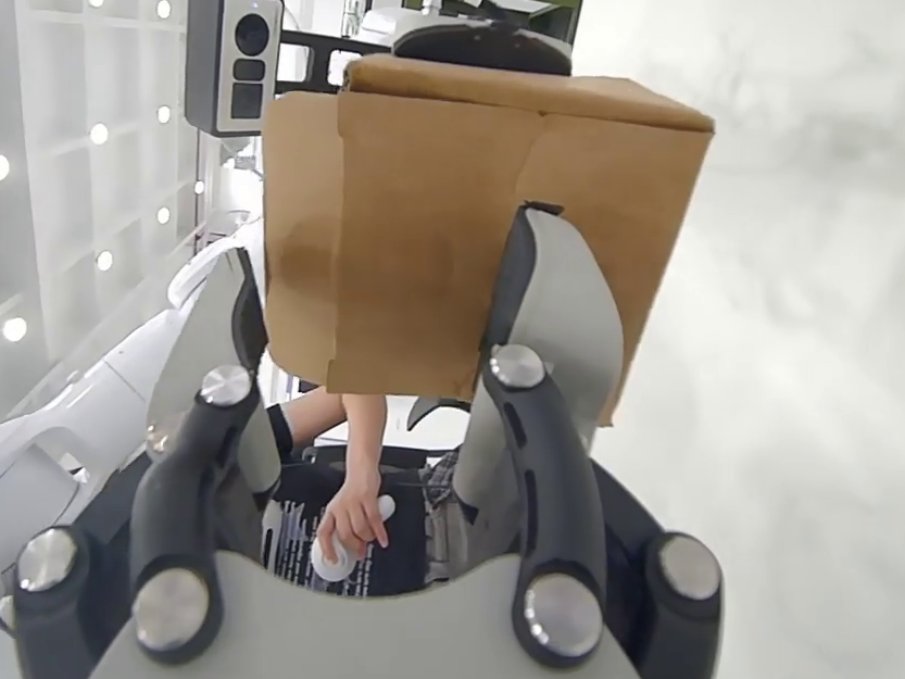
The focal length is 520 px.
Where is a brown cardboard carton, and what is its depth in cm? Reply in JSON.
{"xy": [399, 179], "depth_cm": 11.2}
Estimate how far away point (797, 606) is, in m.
0.22
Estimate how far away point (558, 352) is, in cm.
9.5
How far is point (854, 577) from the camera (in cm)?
19.6
